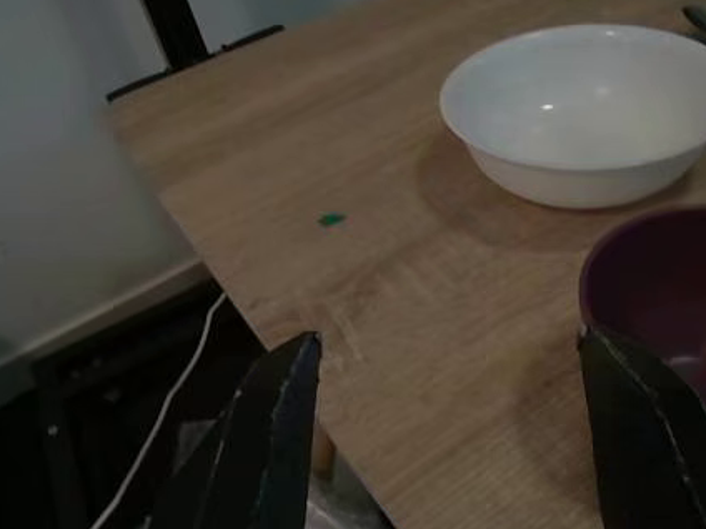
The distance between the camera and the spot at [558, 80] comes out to 0.403 metres.
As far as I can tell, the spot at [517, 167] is 0.332 metres from the camera.
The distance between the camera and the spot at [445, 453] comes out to 0.268 metres.
